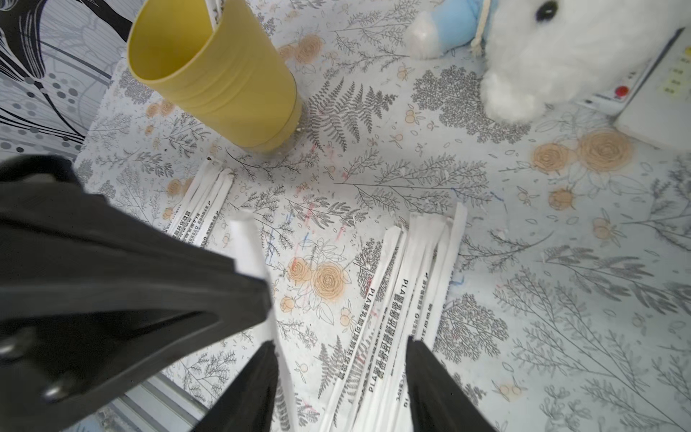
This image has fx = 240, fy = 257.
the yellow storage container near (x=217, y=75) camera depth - 20.0 cm
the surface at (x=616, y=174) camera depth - 21.4 cm
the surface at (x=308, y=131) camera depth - 32.9 cm
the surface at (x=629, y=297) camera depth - 19.6 cm
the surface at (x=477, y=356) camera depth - 21.9 cm
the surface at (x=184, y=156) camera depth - 39.7 cm
